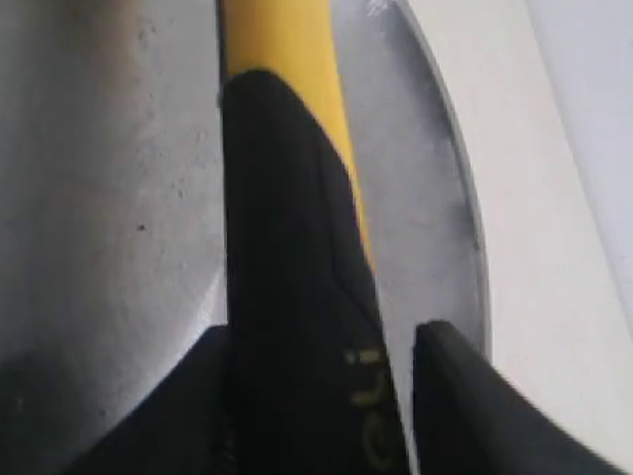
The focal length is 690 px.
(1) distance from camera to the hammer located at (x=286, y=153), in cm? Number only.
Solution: 10.4
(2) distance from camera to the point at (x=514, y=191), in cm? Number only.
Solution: 33.8
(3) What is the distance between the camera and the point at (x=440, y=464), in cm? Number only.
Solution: 10.4
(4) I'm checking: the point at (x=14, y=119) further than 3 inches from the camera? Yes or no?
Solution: Yes.
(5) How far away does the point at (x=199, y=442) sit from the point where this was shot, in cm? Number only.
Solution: 8.6
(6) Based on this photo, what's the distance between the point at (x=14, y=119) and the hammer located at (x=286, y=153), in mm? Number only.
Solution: 51
